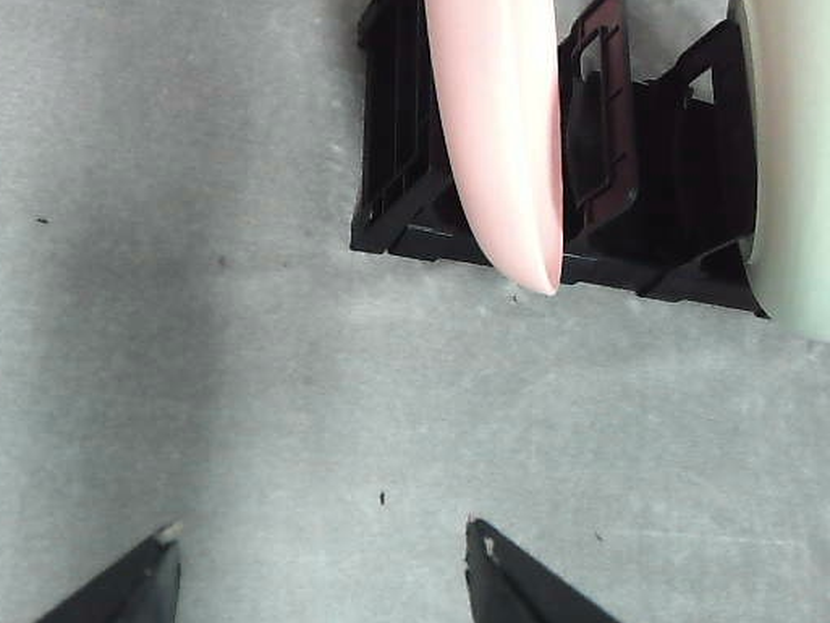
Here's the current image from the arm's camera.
| Image up/down needed from the gripper axis for the black plastic slotted dish rack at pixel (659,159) | up |
| jaw tips to the black plastic slotted dish rack forward along the gripper's axis (cm) | 28.9 |
| the black plastic slotted dish rack horizontal offset from tool tip (cm; use signs: + is left) | -17.1 |
